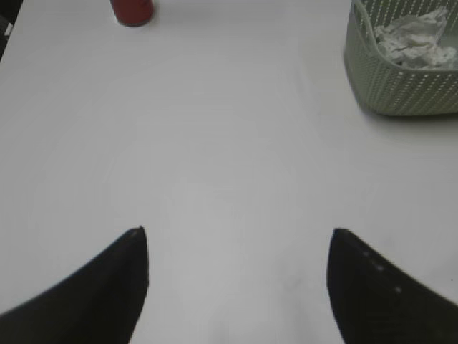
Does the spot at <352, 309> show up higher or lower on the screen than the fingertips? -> Lower
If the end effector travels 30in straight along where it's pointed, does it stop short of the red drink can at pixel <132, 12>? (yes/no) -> No
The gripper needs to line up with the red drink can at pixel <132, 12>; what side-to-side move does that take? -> 0.129m to the left
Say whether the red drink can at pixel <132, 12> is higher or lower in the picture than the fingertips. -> Higher
